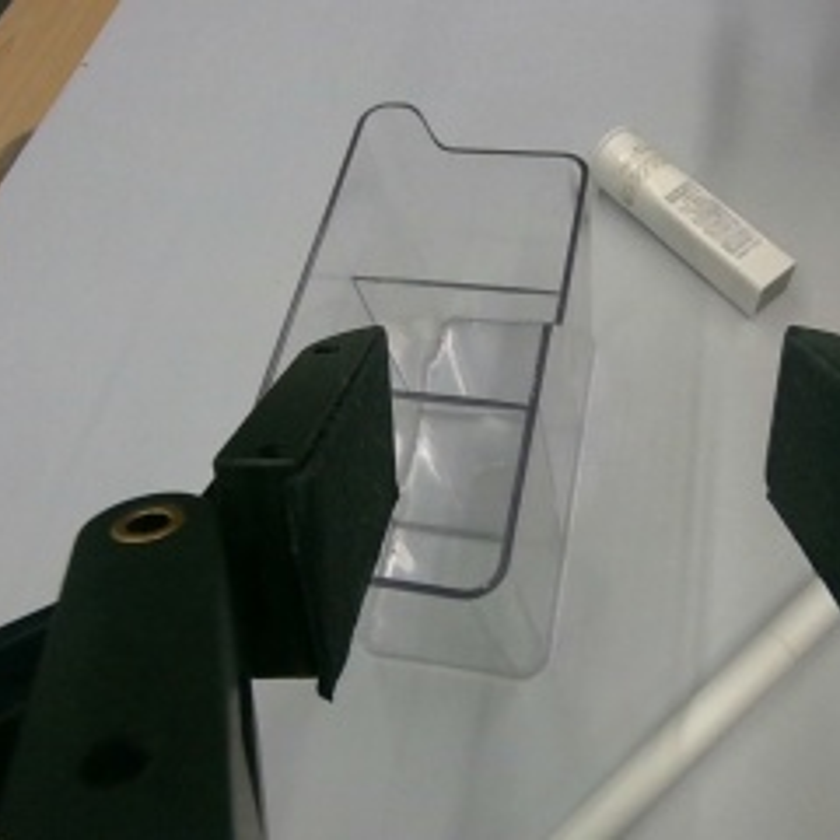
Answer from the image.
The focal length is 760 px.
the short white tube seen at (694, 222) width across: 23mm.
